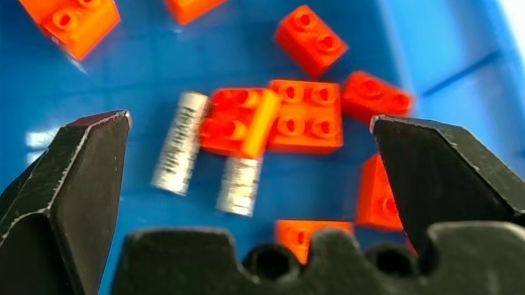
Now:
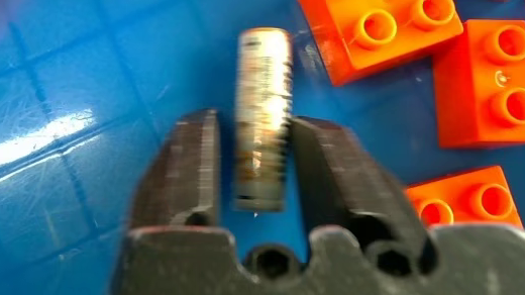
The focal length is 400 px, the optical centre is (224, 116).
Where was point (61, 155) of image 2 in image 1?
hidden
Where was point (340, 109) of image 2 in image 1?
[270, 167]
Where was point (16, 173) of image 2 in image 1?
hidden
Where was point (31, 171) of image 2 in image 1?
hidden
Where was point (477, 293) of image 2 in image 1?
on the gripper
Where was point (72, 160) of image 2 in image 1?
hidden
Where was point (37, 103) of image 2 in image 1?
hidden
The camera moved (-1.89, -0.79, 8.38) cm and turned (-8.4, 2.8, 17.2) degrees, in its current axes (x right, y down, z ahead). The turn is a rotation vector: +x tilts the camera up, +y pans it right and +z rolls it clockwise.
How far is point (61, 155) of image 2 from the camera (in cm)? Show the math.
Match in image 1: hidden, so can't triangulate
Estimated depth ≈ 11.1 cm
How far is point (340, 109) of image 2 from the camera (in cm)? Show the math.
Match in image 1: (270, 167)
Lens distortion: small
Corrected for the turn = (270, 167) rotated by (8.4, -2.8, -17.2) degrees = (255, 96)
Disparity in x = 255 - 340 = -85 px
Pixels from centre = 255 - 224 = 31 px
Depth = (focal length * move right - pixels from centre * move ahead) / disparity = (400 * (-1.89) - 31 * 8.38) / (-85) = (-756 - 259.78) / (-85) = -1015.78 / (-85) = 12.0 cm
